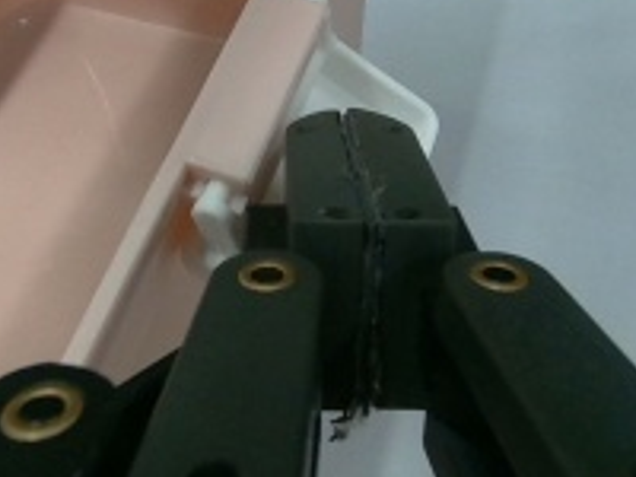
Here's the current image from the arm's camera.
Say which is more distant from the camera: pixel (351, 77) or pixel (189, 345). Answer in JSON.
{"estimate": "pixel (351, 77)"}
Depth check: is the white latch @ (373, 87) in front of pixel (116, 405) from the camera's point of view? Answer in JSON.
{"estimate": false}
Guess how far pixel (252, 303) is from the lens. Answer in inches. Answer in JSON.
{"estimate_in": 2.8}
